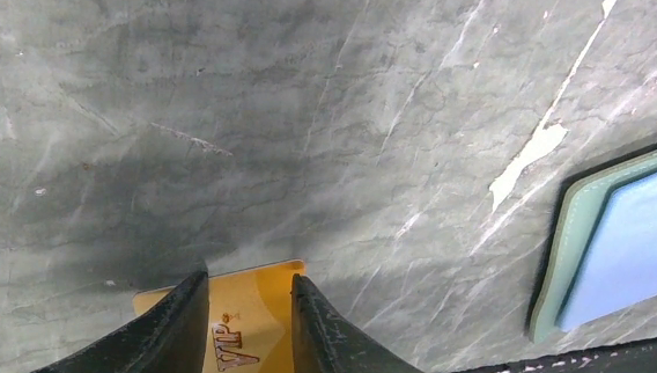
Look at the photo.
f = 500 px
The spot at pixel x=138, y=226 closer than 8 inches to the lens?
Yep

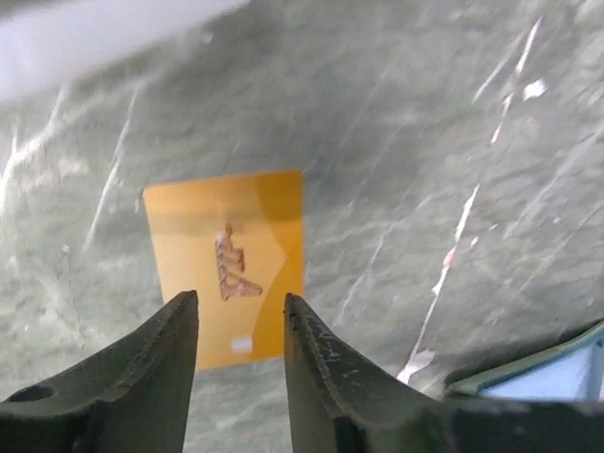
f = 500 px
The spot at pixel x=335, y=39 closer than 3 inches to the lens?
Nope

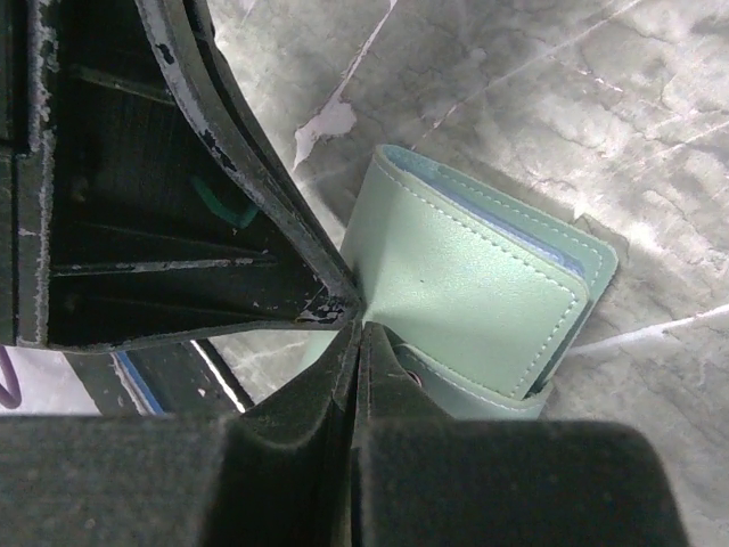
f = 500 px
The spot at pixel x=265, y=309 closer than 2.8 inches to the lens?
Nope

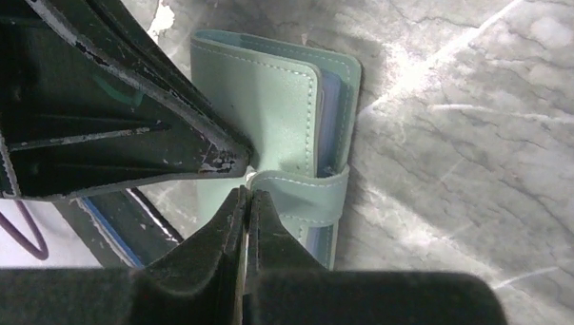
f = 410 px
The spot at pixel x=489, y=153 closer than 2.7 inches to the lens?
Nope

